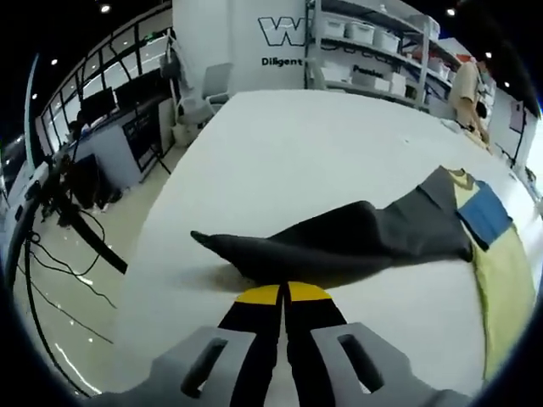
[request] Tell me the distance between the camera and the spot at pixel (337, 115).
[reply] Maybe 429 mm.
[request] Depth reading at the spot at pixel (354, 153)?
[reply] About 273 mm.
[request] What's the camera depth reading for the spot at pixel (193, 312)?
[reply] The spot at pixel (193, 312) sits about 113 mm away.
[request] What's the camera's distance to the spot at pixel (322, 275)?
[reply] Close to 119 mm.
[request] How much distance separates the camera from the spot at pixel (350, 69)?
[reply] Depth: 1846 mm.
